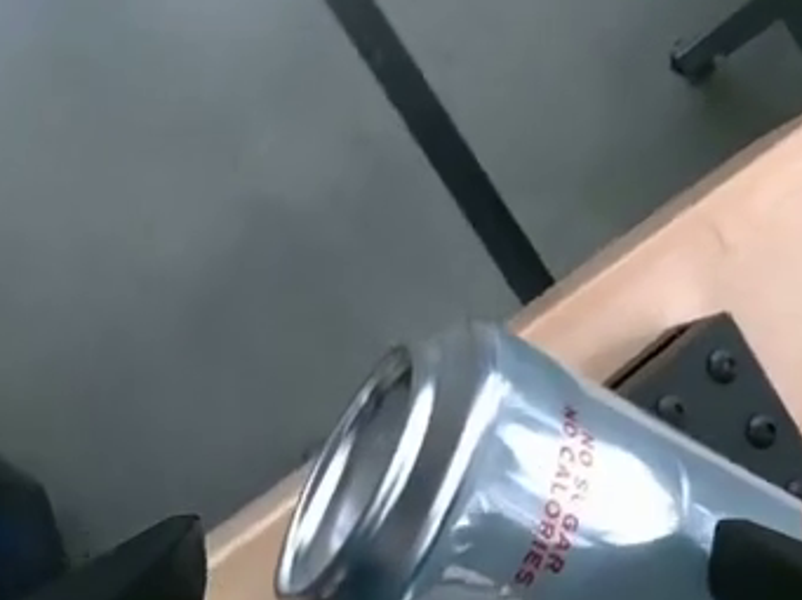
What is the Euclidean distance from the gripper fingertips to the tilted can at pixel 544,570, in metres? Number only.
0.011
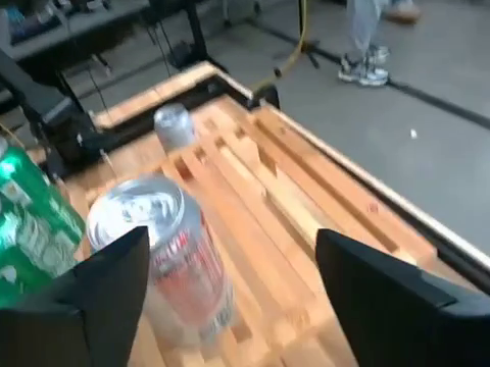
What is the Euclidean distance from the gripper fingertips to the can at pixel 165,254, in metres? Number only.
0.067
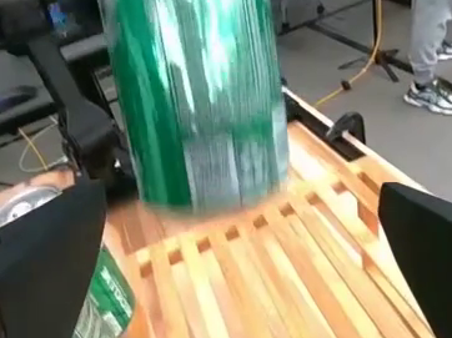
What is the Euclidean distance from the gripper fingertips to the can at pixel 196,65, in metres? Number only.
0.051
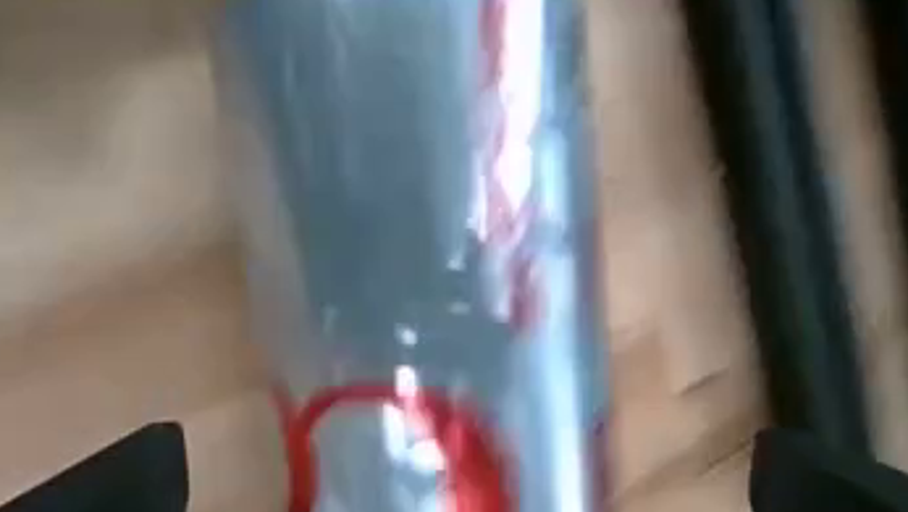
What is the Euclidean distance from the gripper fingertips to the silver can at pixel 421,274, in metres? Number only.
0.043
